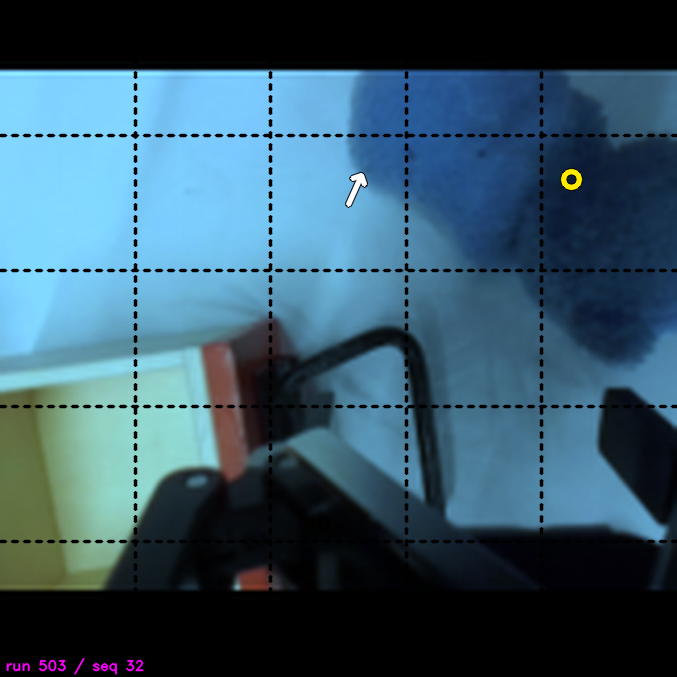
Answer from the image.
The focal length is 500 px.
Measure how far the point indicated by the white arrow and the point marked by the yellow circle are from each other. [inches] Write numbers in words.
Three inches
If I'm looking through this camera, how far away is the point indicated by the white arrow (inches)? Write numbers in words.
Eight inches
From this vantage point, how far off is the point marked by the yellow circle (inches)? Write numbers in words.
Seven inches
